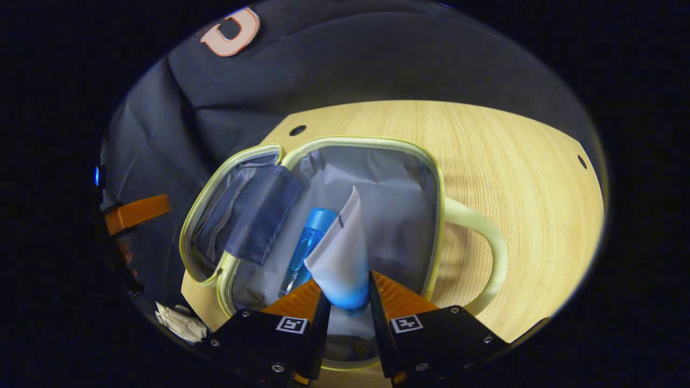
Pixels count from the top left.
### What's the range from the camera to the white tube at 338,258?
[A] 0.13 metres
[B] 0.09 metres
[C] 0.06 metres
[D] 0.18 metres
[B]

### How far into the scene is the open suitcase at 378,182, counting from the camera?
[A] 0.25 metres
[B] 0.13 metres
[A]

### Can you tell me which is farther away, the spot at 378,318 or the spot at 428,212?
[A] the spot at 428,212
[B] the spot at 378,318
[A]

